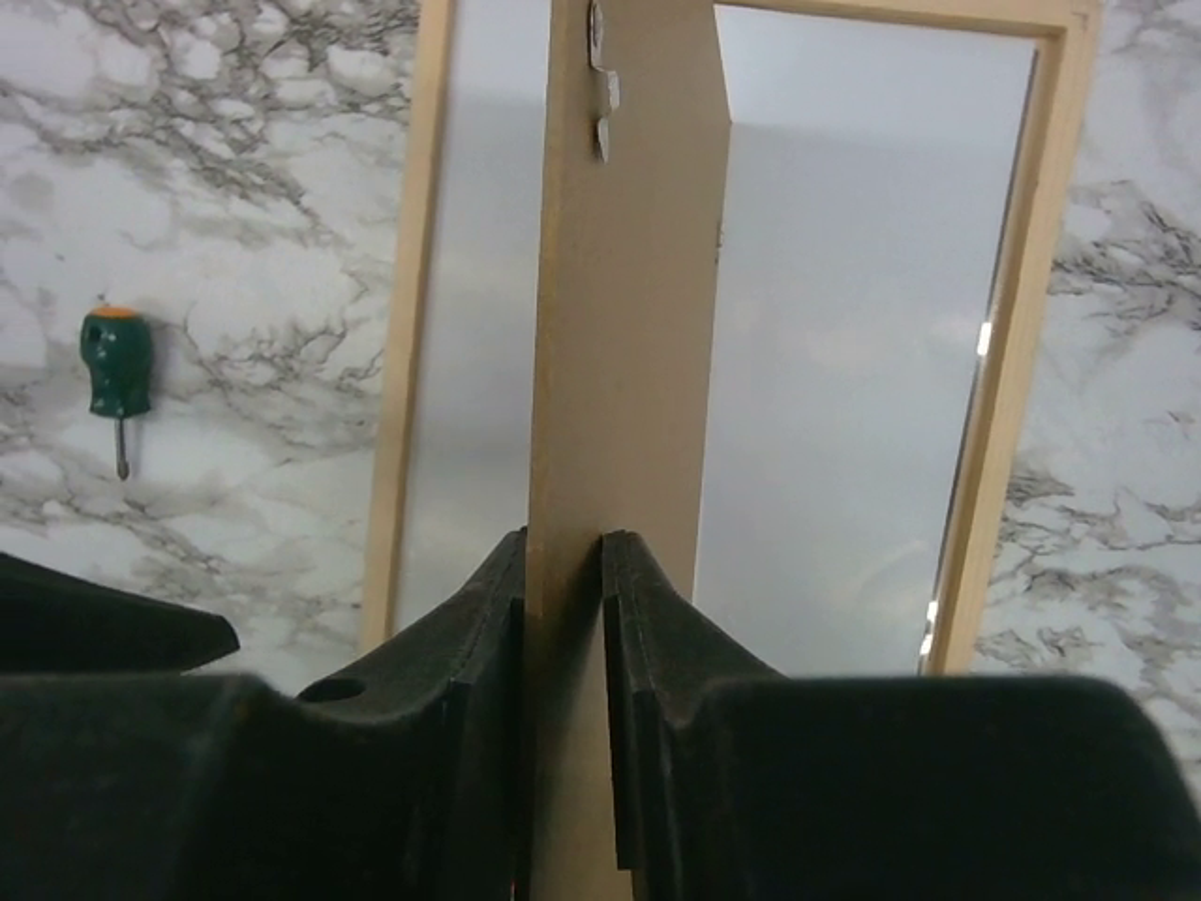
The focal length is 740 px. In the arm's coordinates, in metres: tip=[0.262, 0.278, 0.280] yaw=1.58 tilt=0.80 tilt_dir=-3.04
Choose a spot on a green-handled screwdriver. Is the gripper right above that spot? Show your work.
Green-handled screwdriver: pixel (115, 338)
Spot straight below the gripper: (575, 551)
Offset right in the image ≈ -0.282 m
Offset up in the image ≈ 0.067 m
Image right, in the arm's axes = (cos(yaw), sin(yaw)) = (cos(1.58), sin(1.58)) = (-0.009, 1.000)
Image up, in the arm's axes = (-sin(yaw), cos(yaw)) = (-1.000, -0.009)
Move = offset right × image right + offset up × image up = -0.282 × (-0.009, 1.000) + 0.067 × (-1.000, -0.009) = (-0.064, -0.283) m
Target = tip + move = (0.262, 0.278) + (-0.064, -0.283) = (0.198, -0.005) m
Distance to move = √((-0.064)² + (-0.283)²) = 0.290 m
Lined up (within 0.02 m)? 0.290 ≥ 0.02, so no
